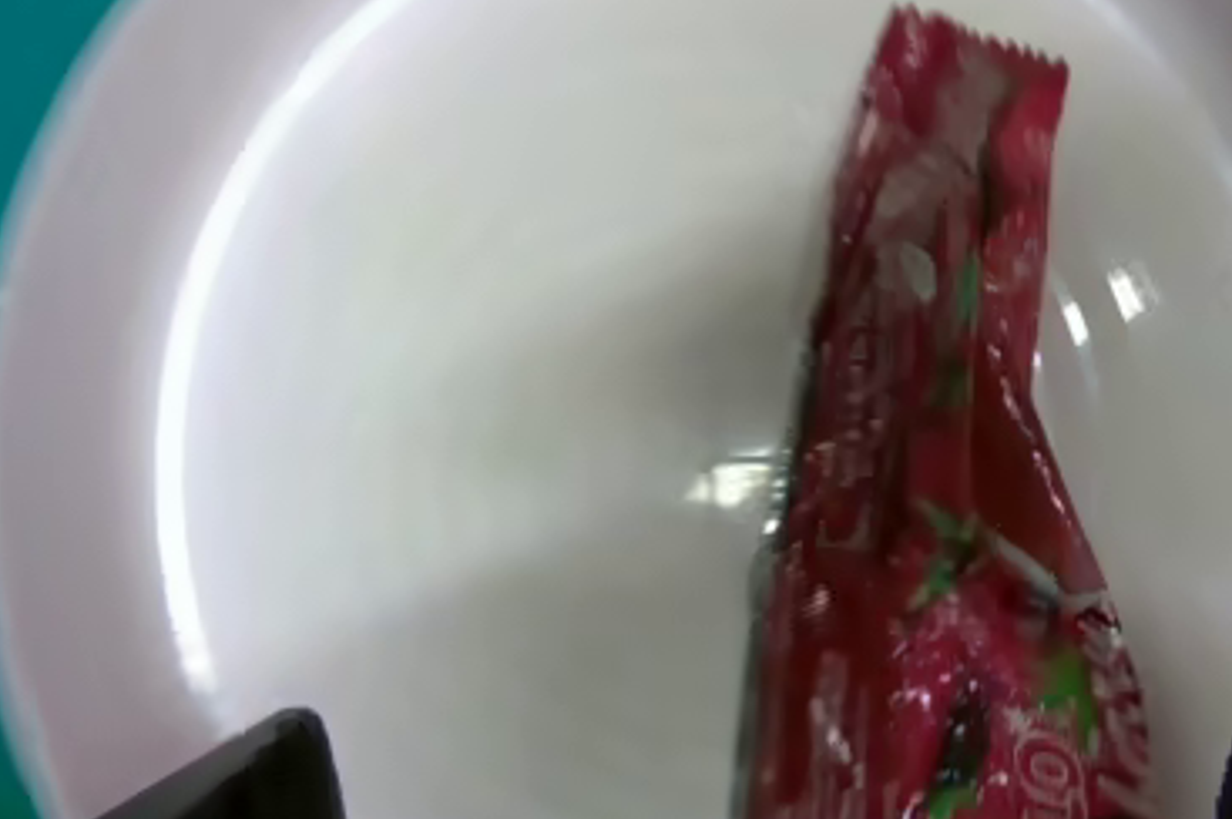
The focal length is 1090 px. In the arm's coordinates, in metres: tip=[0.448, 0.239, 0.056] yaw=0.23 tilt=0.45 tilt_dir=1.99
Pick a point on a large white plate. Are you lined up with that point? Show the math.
Large white plate: at (451, 380)
Going straight down, the gripper lands at: (798, 675)
Error right in the picture ~ -0.050 m
Error up in the picture ~ 0.034 m
Picture right, in the arm's axes = (cos(yaw), sin(yaw)) = (cos(0.23), sin(0.23)) = (0.974, 0.228)
Picture up, in the arm's axes = (-sin(yaw), cos(yaw)) = (-0.228, 0.974)
Move = error right * picture right + error up * picture up = -0.050 * (0.974, 0.228) + 0.034 * (-0.228, 0.974) = (-0.056, 0.022) m
Goal = tip + move = (0.448, 0.239) + (-0.056, 0.022) = (0.392, 0.261) m
Distance to move = sqrt((-0.056)**2 + 0.022**2) = 0.060 m
Lined up (within 0.02 m)? 0.060 >= 0.02, so no
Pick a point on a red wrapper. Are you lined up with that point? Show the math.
Red wrapper: at (934, 448)
Going straight down, the gripper lands at: (798, 675)
Error right in the picture ~ 0.016 m
Error up in the picture ~ 0.027 m
Picture right, in the arm's axes = (cos(yaw), sin(yaw)) = (cos(0.23), sin(0.23)) = (0.974, 0.228)
Picture up, in the arm's axes = (-sin(yaw), cos(yaw)) = (-0.228, 0.974)
Move = error right * picture right + error up * picture up = 0.016 * (0.974, 0.228) + 0.027 * (-0.228, 0.974) = (0.009, 0.030) m
Goal = tip + move = (0.448, 0.239) + (0.009, 0.030) = (0.457, 0.269) m
Distance to move = sqrt(0.009**2 + 0.030**2) = 0.031 m
Lined up (within 0.02 m)? 0.031 >= 0.02, so no
